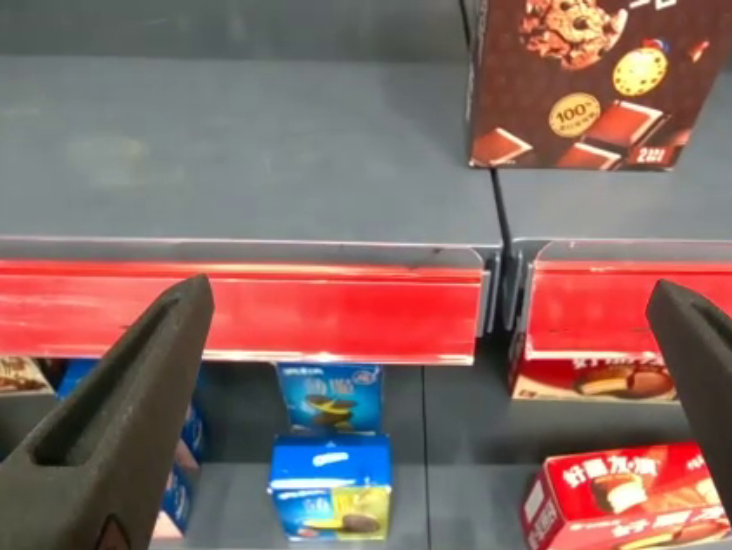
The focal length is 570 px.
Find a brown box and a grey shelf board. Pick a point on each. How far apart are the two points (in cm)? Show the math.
Brown box: at (595, 70), depth: about 21.1 cm
Grey shelf board: at (174, 127), depth: about 26.3 cm
Difference in the image plane: about 17.6 cm
Depth difference = 26.3 - 21.1 = 5.2 cm
Distance = sqrt(difference in the image plane^2 + depth difference^2) = sqrt(17.6^2 + 5.2^2) = 18.4 cm
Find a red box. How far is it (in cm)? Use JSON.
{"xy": [623, 502], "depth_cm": 47.7}
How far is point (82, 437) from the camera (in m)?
0.082
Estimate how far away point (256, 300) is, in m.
0.225
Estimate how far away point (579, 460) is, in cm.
49.8
